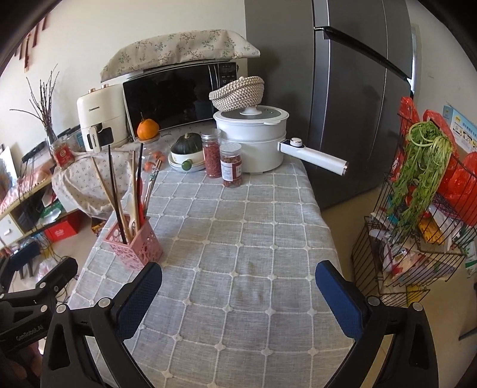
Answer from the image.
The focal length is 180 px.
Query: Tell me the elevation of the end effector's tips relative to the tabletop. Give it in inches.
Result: 7.6 in
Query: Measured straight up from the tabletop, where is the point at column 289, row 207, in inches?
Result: 0.0 in
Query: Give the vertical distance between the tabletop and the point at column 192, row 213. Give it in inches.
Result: 0.0 in
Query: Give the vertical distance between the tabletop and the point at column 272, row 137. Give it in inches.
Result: 5.0 in
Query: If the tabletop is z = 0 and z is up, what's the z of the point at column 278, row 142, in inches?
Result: 4.2 in
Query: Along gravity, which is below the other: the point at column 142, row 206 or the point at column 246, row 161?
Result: The point at column 246, row 161
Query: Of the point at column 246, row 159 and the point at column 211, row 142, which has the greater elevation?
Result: The point at column 211, row 142
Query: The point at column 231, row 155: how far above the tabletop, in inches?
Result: 4.0 in
